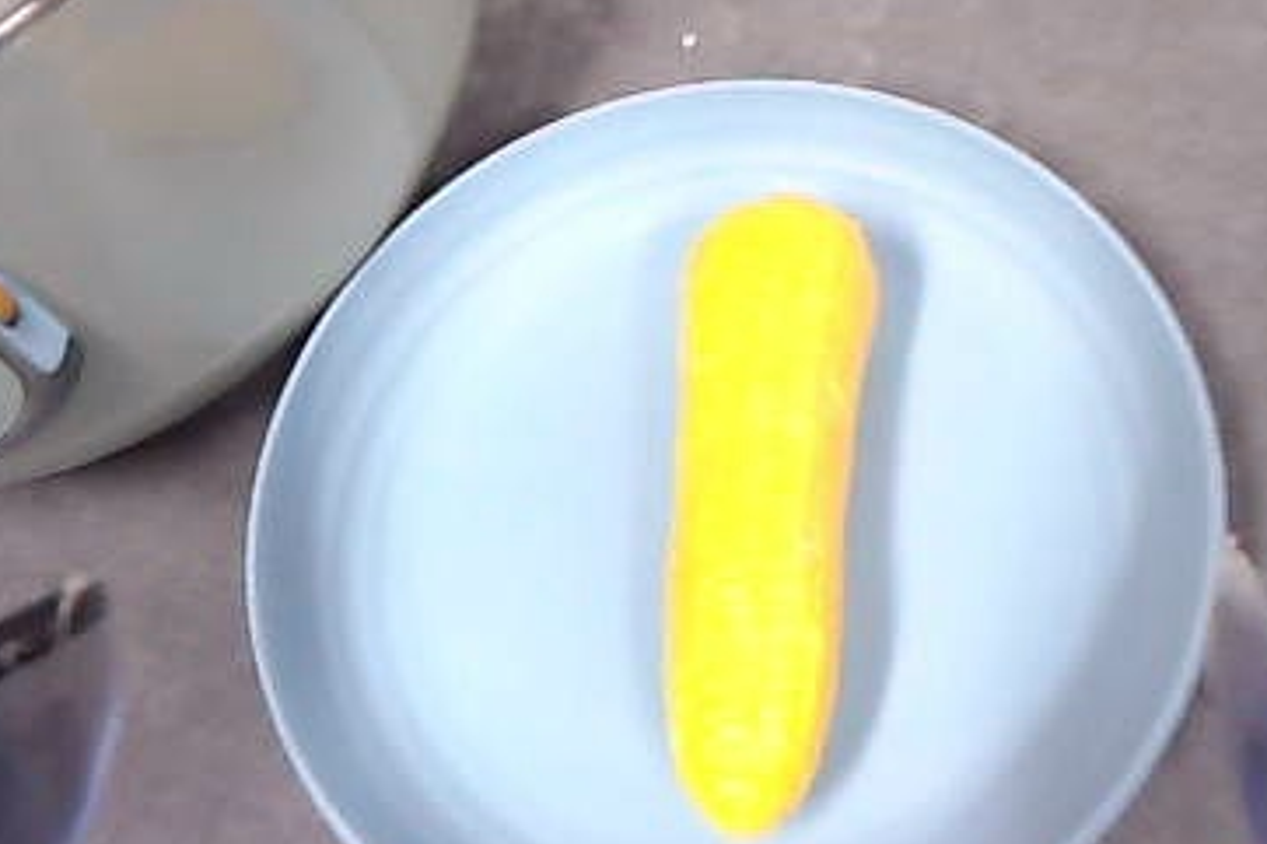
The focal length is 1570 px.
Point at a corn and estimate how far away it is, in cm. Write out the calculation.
Pixel: (775, 334)
Edge pixels: (726, 830), (791, 196)
Apparent span = √((791 − 726)² + (830 − 196)²) = 637 px
Actual span ≈ 12.9 cm
Distance from the camera = focal length × actual span ÷ apparent span = 1570 × 12.9 ÷ 637 = 31.8 cm
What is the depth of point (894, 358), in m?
0.350
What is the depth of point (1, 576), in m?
0.370
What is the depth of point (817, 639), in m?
0.295
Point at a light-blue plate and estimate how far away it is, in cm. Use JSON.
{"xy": [463, 467], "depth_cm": 35.7}
